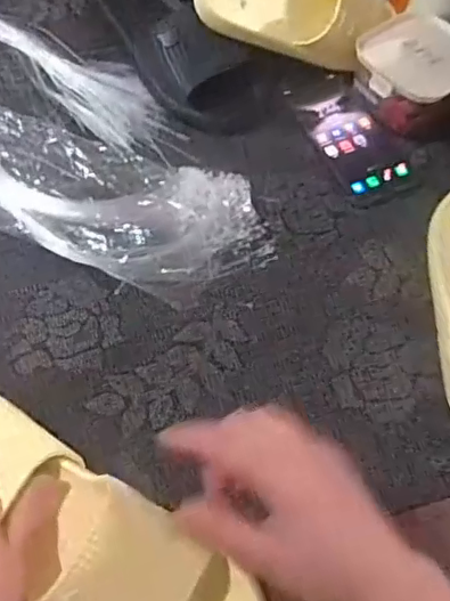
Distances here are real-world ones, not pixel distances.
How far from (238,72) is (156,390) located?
35.7 centimetres

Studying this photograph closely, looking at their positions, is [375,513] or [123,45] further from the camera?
[123,45]

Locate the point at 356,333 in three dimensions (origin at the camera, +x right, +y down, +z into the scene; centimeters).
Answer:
(11.4, 2.7, 58.5)

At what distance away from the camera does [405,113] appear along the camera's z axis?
2.206ft

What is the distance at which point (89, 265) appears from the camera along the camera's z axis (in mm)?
587

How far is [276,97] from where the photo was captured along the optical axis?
684 millimetres

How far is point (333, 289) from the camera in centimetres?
60.5

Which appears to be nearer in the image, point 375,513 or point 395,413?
point 375,513

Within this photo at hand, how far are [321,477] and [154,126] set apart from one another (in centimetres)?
41.9

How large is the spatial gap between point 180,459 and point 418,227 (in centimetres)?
36.8

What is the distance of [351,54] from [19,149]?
36.3 centimetres

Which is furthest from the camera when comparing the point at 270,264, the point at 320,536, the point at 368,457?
the point at 270,264

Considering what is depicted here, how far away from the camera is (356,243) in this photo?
628 millimetres

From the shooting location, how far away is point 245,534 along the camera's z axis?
1.228ft

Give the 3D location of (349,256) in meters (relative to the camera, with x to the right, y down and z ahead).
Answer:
(0.116, -0.044, 0.621)

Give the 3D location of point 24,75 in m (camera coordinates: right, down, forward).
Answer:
(-0.225, -0.253, 0.691)

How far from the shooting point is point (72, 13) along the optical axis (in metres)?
0.734

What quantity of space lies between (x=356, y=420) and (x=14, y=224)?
0.353m

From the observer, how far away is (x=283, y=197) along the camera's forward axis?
64.6 cm

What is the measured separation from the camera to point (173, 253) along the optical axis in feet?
1.947

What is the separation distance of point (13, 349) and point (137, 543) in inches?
8.40

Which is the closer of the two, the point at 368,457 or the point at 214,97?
the point at 368,457

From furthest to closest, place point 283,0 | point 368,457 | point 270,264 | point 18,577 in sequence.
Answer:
point 283,0, point 270,264, point 368,457, point 18,577
